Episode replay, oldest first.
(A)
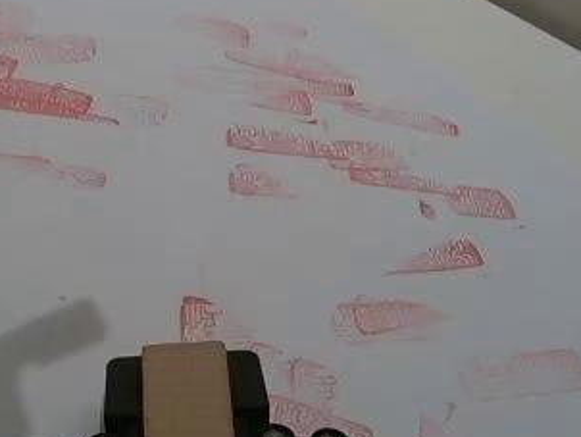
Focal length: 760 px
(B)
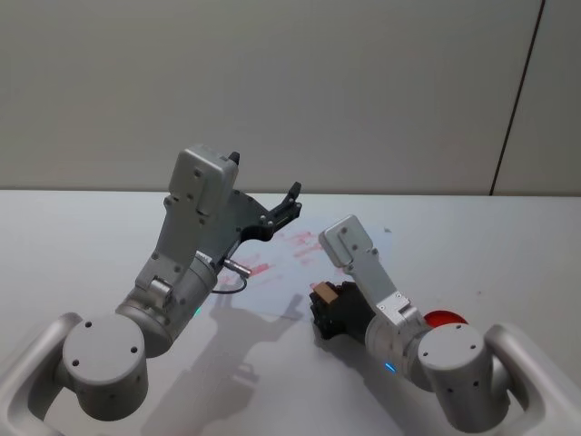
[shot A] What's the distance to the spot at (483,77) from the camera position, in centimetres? 27.1 centimetres
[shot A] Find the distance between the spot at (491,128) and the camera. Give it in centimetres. 26.0 centimetres
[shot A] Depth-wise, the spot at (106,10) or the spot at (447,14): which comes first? the spot at (106,10)
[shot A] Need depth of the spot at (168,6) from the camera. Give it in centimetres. 24.6 centimetres
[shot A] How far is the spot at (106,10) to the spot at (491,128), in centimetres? 13.1 centimetres
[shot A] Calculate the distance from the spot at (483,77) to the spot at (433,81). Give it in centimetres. 2.0 centimetres
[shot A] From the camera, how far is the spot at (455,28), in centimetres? 28.0 centimetres
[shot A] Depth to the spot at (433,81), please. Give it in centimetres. 26.4 centimetres
